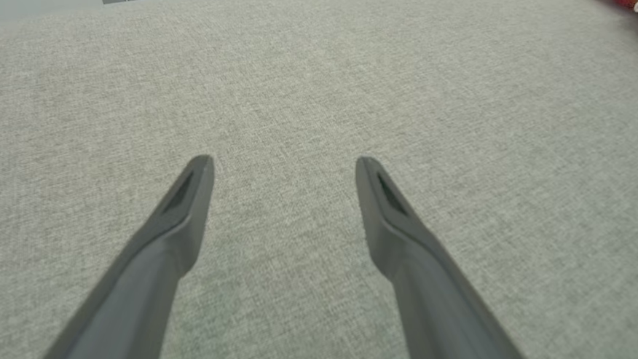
Query: Check which of the spot at 520,158 and the spot at 482,282 is farther from the camera. Return JSON.
Result: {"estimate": "spot at 520,158"}
Query: Please verify whether the lens is less than 2 inches from the spot at 11,323. Return JSON.
Result: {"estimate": false}
Query: Please determine how far apart the spot at 481,266 and the spot at 520,158 are. Answer in inches. Return JSON.
Result: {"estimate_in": 2.7}
Query: How far from the camera would you say the spot at 384,355 is, in inches? Return JSON.
Result: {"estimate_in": 4.4}
Query: How far away does the spot at 569,113 sit from the point where this was shot, in inches? Return JSON.
Result: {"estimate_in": 8.1}
Query: Please estimate how far the spot at 482,282 lies from the spot at 384,355. Answer in inches. Return JSON.
Result: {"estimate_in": 1.8}
Query: Length of the straight line joining the spot at 569,113 and the spot at 188,152, in inches? Return JSON.
Result: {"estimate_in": 8.0}
Query: How much distance separates the camera from the spot at 188,152, in inches? Return JSON.
Result: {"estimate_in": 5.8}
